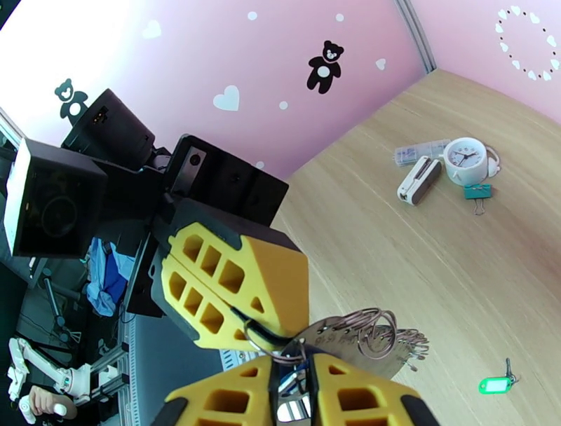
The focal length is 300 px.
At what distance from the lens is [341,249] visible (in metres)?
0.54

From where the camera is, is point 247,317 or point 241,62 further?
point 241,62

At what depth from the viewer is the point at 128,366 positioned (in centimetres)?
66.8

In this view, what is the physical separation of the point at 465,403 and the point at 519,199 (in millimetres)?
334

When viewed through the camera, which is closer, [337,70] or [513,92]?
[513,92]

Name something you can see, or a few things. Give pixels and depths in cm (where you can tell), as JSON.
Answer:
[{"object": "teal clip", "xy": [476, 190], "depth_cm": 42.4}, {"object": "clear strip", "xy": [421, 151]}, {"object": "blue-tagged key", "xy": [288, 382]}, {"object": "white clock-face charm", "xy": [465, 160], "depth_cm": 44.9}, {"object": "small white case", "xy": [419, 181], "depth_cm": 48.9}, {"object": "green-tagged key", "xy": [496, 384], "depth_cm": 25.2}]

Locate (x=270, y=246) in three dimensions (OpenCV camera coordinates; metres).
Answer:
(-0.008, 0.010, 0.112)

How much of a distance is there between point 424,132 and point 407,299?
38.5 cm

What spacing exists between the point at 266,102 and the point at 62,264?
3119 millimetres

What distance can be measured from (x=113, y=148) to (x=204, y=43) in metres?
0.56

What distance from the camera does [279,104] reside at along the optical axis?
28.32 inches

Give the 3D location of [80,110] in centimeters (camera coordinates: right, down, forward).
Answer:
(-53.5, -28.1, 55.5)

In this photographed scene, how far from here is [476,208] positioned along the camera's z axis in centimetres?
42.2

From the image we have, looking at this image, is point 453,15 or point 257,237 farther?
point 453,15

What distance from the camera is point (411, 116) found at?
0.64m

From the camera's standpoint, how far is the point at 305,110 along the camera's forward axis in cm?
74.7

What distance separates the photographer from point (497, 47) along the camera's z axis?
1.401ft

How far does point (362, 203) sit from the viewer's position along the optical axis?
0.57 metres
